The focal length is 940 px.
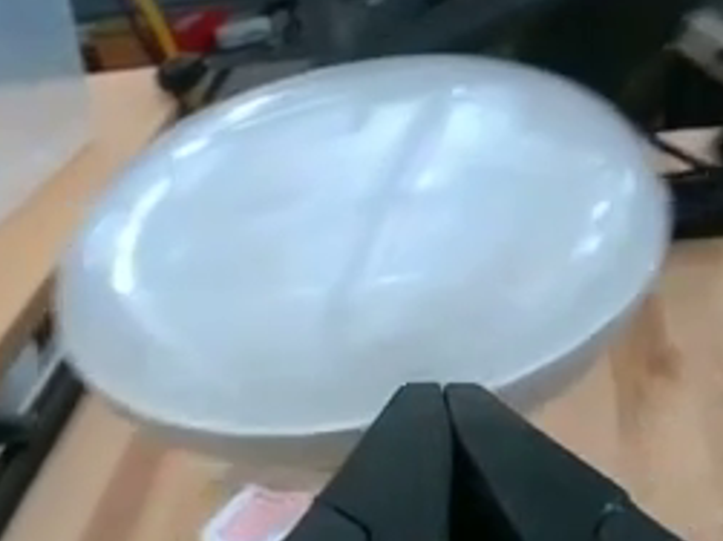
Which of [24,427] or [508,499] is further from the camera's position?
[24,427]

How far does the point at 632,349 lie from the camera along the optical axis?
594 millimetres

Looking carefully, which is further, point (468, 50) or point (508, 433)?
point (468, 50)

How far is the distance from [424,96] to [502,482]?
0.112 meters

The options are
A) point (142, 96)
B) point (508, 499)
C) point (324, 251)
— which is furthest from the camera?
point (142, 96)

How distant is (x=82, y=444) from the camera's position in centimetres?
60.5

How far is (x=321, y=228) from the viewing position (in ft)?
0.517

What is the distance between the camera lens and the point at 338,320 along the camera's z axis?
0.463ft

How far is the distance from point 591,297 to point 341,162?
0.185 ft

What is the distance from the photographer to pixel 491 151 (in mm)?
163

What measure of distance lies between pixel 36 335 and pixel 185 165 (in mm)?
612

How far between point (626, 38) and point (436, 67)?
53mm

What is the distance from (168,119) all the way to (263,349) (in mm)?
944

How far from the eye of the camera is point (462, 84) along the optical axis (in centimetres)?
17.8

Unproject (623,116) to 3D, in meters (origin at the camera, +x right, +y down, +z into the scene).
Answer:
(0.064, -0.038, 0.229)

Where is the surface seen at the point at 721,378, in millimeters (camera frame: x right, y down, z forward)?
(216, 65, 556)

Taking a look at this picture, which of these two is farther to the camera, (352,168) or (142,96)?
(142,96)

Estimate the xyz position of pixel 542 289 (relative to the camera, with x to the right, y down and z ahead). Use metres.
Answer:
(0.027, 0.003, 0.137)

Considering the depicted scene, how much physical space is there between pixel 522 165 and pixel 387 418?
0.252 ft

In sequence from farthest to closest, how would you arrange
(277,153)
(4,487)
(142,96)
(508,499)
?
1. (142,96)
2. (4,487)
3. (277,153)
4. (508,499)

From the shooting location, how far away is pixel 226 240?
16.0cm

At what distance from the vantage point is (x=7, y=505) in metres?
0.560

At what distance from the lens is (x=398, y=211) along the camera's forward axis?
157 mm
